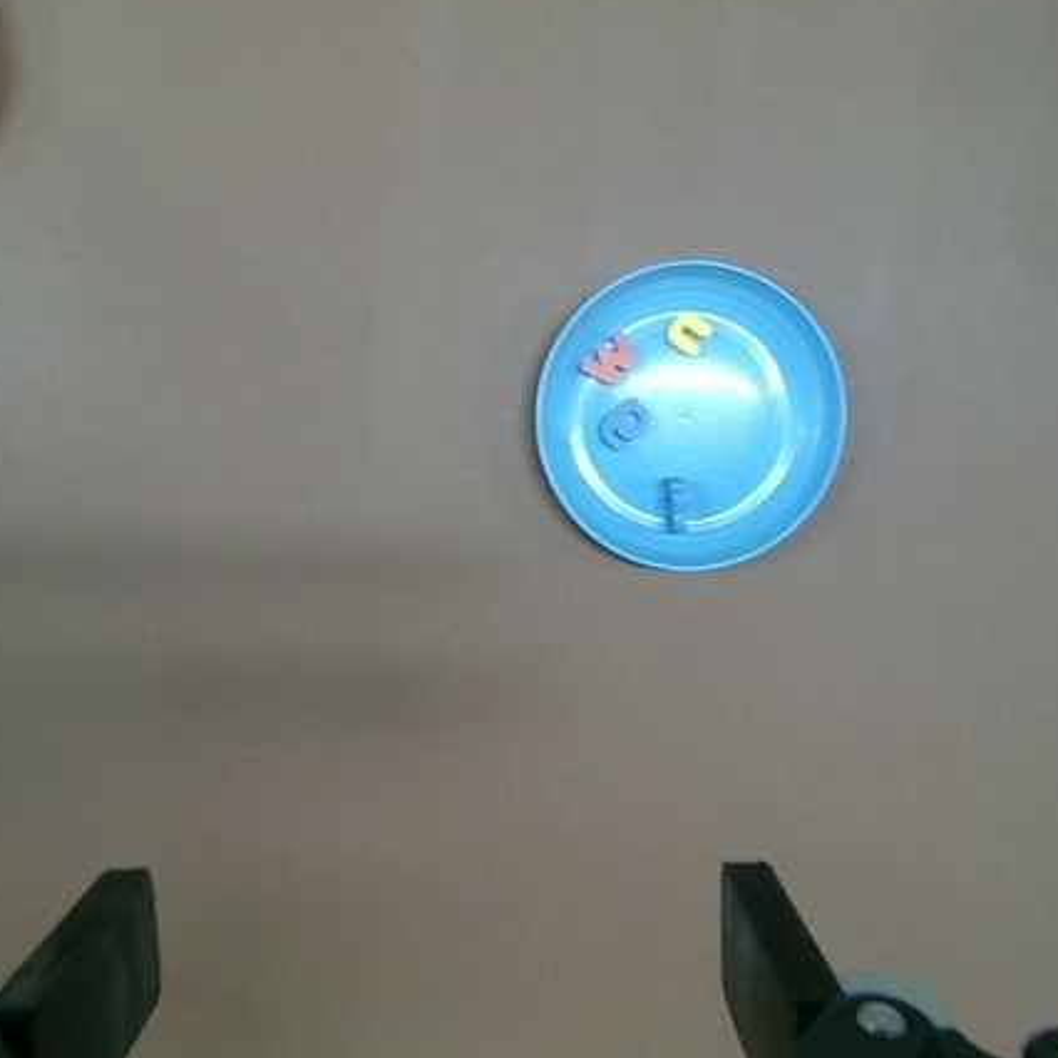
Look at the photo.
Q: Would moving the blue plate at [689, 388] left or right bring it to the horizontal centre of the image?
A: left
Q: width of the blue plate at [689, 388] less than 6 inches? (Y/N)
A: N
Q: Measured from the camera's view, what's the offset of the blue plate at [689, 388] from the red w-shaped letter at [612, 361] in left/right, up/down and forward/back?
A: right 2.0 inches, then down 0.7 inches, then forward 0.2 inches
